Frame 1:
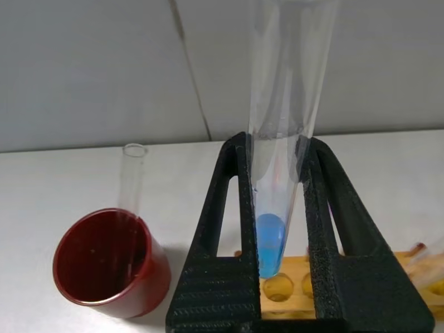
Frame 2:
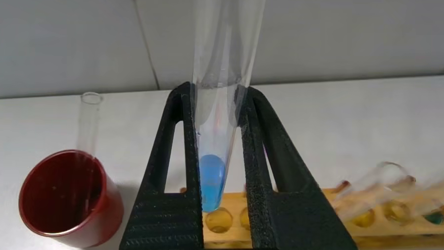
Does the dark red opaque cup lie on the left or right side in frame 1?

Left

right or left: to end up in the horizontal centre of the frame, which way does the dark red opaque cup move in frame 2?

Right

